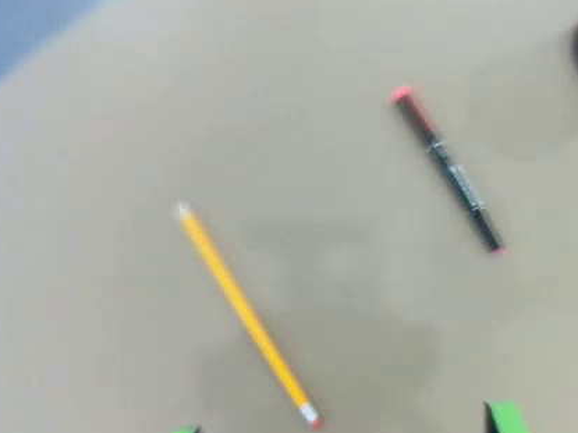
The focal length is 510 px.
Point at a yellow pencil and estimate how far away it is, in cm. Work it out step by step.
Location: (191, 226)
Endpoints: (178, 204), (316, 428)
Size in pixels = √((316 − 178)² + (428 − 204)²) = 263 px
True size ≈ 18.7 cm
Depth = focal length × true size / size in pixels = 510 × 18.7 / 263 = 36.3 cm
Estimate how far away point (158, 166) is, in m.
0.349
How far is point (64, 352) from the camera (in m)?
0.348
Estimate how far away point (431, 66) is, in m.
0.352
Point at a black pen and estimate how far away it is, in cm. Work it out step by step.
Location: (401, 98)
Endpoints: (398, 90), (500, 253)
Size in pixels = √((500 − 398)² + (253 − 90)²) = 192 px
True size ≈ 13.7 cm
Depth = focal length × true size / size in pixels = 510 × 13.7 / 192 = 36.4 cm
